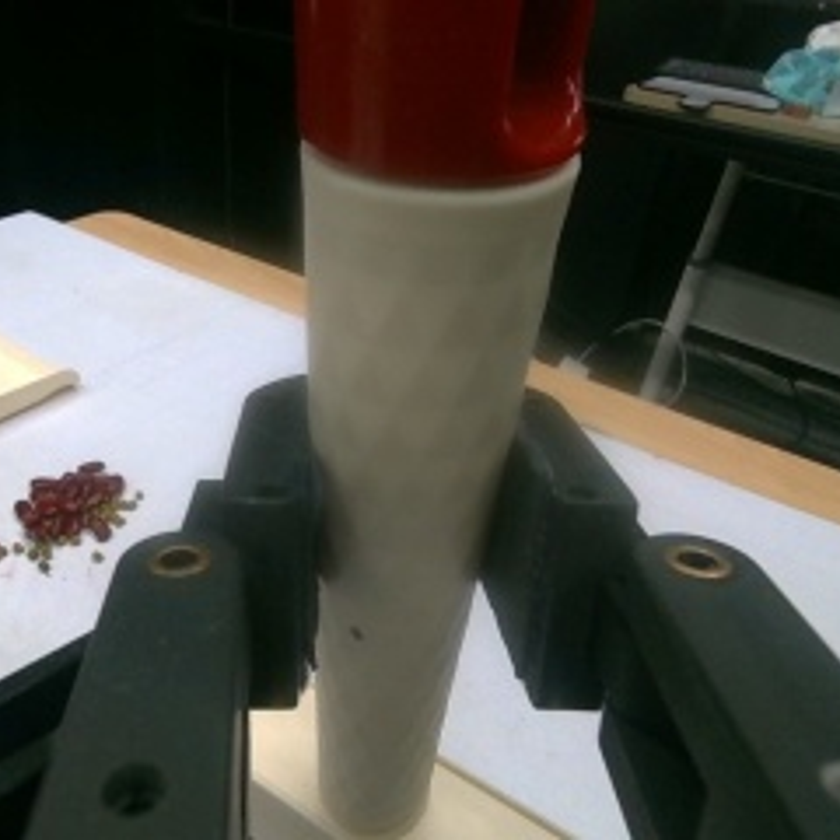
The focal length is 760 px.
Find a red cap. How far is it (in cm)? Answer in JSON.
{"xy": [442, 78], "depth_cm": 5.5}
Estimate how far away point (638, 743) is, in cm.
7.1
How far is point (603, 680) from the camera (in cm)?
7.8
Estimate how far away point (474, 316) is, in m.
0.068
